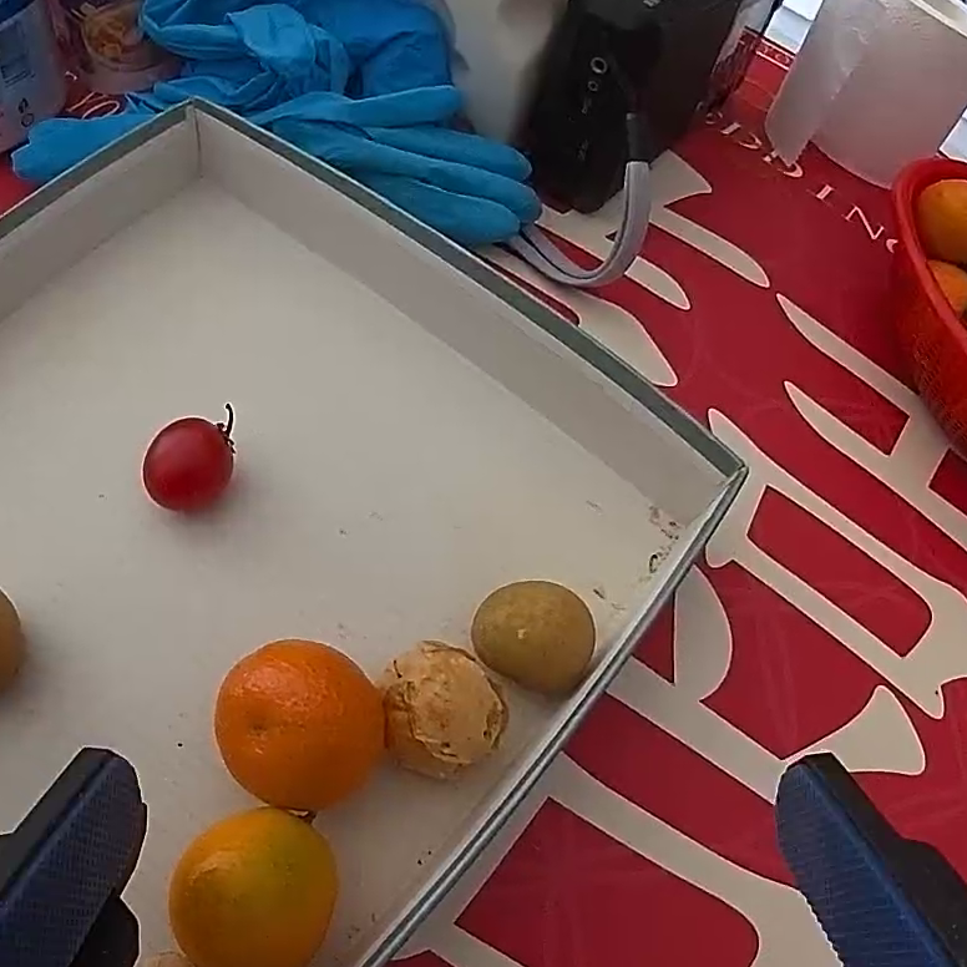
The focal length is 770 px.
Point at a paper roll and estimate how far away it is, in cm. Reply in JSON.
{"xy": [884, 59], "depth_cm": 24.0}
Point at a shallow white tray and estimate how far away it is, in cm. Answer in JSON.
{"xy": [447, 271], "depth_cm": 19.7}
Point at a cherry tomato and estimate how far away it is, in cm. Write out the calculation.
Location: (188, 464)
Endpoints: (186, 417), (189, 514)
Size in pixels = √((189 − 186)² + (514 − 417)²) = 97 px
Actual size ≈ 2.3 cm
Depth = focal length × actual size / size in pixels = 770 × 2.3 / 97 = 18.3 cm
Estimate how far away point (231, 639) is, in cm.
17.4
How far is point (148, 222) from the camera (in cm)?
22.3
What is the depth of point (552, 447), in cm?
20.8
